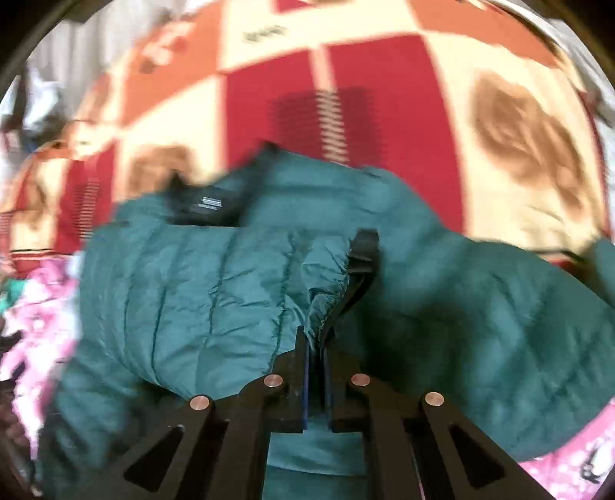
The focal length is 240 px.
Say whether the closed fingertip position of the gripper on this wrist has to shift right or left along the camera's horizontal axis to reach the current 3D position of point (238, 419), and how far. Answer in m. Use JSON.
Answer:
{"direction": "left", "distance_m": 0.022}

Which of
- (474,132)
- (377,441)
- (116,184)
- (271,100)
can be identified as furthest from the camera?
(116,184)

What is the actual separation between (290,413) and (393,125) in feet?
0.845

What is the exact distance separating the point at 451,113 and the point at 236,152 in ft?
0.829

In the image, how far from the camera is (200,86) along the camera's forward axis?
0.770 ft

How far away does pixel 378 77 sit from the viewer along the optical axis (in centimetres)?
18.7

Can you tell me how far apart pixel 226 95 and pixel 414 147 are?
9.53 inches

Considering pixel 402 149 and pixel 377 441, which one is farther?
pixel 402 149

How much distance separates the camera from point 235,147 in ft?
0.820

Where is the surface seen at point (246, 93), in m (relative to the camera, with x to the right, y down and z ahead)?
(-0.080, -0.225, 0.228)

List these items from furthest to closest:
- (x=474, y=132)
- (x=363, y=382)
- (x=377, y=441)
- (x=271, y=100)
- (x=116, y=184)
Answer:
(x=116, y=184) → (x=271, y=100) → (x=474, y=132) → (x=363, y=382) → (x=377, y=441)

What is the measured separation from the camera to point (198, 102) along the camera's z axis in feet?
0.797

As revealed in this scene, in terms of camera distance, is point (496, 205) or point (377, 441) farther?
point (496, 205)

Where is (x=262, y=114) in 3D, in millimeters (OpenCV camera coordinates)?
(-57, -188, 232)

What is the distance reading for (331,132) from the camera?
22.2cm

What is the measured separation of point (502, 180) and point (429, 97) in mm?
118

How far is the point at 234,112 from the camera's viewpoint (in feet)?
0.781

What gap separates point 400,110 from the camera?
0.193 metres

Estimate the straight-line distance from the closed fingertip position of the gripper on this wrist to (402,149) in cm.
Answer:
20.3

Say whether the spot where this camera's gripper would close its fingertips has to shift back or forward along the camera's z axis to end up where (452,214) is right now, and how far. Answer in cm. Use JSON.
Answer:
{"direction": "forward", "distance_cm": 7.9}

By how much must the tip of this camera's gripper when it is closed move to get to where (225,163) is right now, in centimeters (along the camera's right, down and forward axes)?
(-10.6, -17.1, 12.9)

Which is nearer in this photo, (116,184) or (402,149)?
(402,149)

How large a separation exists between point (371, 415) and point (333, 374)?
2.5cm

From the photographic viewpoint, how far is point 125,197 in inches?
12.52

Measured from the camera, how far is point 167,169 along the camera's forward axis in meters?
0.280

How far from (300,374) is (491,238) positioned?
0.787 ft

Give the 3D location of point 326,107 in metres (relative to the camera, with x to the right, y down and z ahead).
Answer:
(0.018, -0.182, 0.215)
